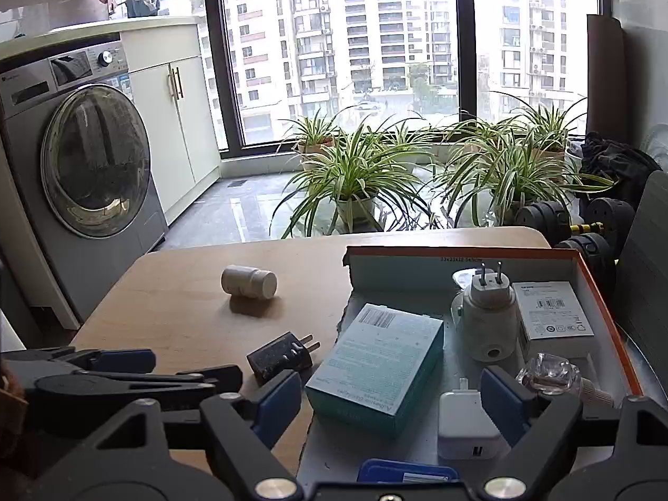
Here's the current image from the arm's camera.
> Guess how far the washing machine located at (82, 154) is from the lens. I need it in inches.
About 33.9 inches.
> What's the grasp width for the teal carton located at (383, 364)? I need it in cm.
Around 7.5 centimetres across.
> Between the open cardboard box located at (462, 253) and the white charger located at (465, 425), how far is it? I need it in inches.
I'd say 7.2 inches.
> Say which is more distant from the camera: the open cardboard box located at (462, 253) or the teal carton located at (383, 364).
The open cardboard box is more distant.
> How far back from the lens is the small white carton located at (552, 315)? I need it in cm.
30.9 centimetres from the camera.
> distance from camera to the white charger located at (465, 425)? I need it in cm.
23.0 centimetres, roughly.
